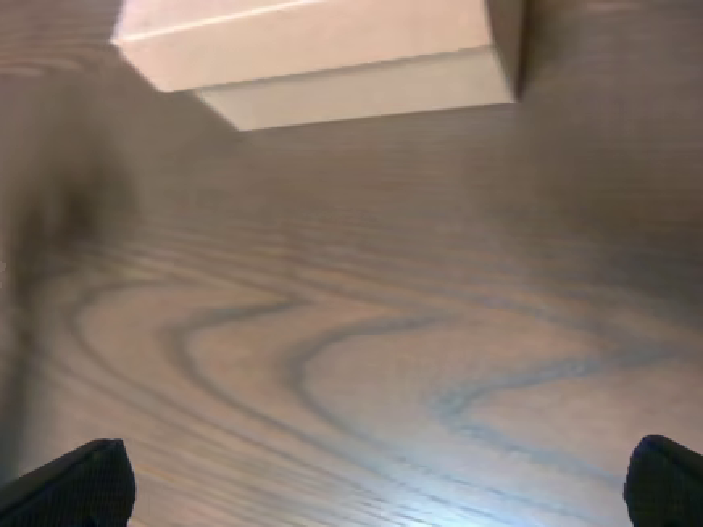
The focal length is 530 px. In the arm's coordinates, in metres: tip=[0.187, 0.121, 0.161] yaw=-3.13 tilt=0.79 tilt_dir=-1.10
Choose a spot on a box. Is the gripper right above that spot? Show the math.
Box: at (286, 62)
Where the gripper would land: (526, 449)
Offset right in the picture ~ -0.093 m
Offset up in the picture ~ 0.188 m
Picture right, in the arm's axes = (cos(yaw), sin(yaw)) = (cos(-3.13), sin(-3.13)) = (-1.000, -0.012)
Picture up, in the arm's axes = (-sin(yaw), cos(yaw)) = (0.012, -1.000)
Move = offset right * picture right + offset up * picture up = -0.093 * (-1.000, -0.012) + 0.188 * (0.012, -1.000) = (0.095, -0.187) m
Goal = tip + move = (0.187, 0.121) + (0.095, -0.187) = (0.282, -0.066) m
Distance to move = sqrt(0.095**2 + (-0.187)**2) = 0.210 m
Lined up (within 0.02 m)? 0.210 >= 0.02, so no
